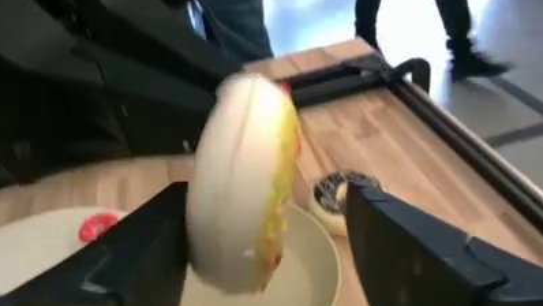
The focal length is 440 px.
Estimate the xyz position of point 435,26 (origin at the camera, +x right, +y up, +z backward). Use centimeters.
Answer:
(99.9, 77.3, -275.9)

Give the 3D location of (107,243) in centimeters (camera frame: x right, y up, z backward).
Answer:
(-2.7, -1.5, -7.1)

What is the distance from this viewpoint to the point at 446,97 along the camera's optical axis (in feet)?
7.060

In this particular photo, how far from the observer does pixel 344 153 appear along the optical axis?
585mm

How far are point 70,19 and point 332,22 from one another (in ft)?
9.766

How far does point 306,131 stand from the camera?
63.3cm

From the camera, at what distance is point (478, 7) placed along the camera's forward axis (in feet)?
9.480

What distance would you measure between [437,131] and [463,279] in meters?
0.562

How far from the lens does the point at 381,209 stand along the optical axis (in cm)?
9.1

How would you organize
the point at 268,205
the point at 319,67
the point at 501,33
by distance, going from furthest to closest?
the point at 501,33, the point at 319,67, the point at 268,205

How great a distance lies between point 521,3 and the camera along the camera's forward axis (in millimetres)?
2857

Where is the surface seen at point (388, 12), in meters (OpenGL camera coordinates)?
(0.777, 0.940, -3.001)

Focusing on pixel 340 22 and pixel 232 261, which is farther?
pixel 340 22

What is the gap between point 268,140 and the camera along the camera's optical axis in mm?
85

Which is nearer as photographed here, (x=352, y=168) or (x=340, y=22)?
(x=352, y=168)

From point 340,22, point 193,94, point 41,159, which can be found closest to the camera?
point 193,94

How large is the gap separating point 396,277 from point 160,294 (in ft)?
0.142

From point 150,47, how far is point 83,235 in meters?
0.445

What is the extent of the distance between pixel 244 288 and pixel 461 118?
2105 mm

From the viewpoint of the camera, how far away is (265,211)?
0.084m

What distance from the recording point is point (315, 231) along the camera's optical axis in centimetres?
46.0

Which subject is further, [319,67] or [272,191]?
[319,67]
